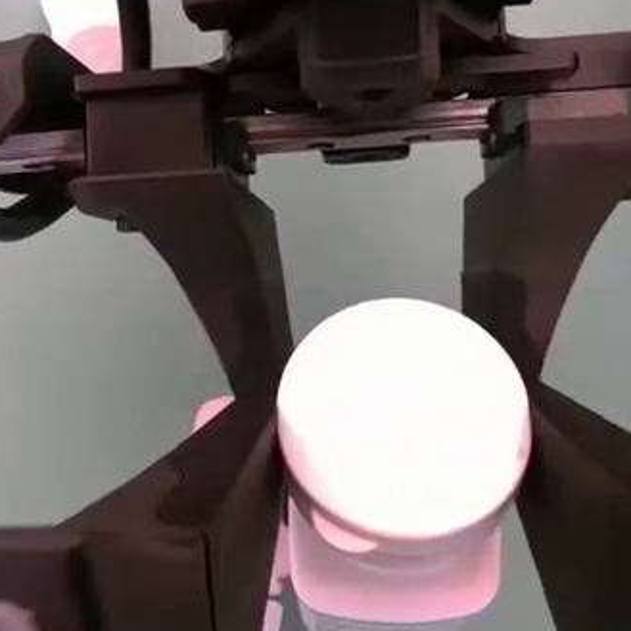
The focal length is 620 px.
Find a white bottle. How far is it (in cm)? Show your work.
Location: (401, 396)
Endpoints: (288, 467), (524, 467)
Size in the image = 524 - 288 = 236 px
Real size ≈ 3.4 cm
Depth = focal length * real size / size in the image = 620 * 3.4 / 236 = 8.9 cm
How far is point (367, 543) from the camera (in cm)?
8.7
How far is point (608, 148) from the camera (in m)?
0.104
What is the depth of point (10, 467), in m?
0.182
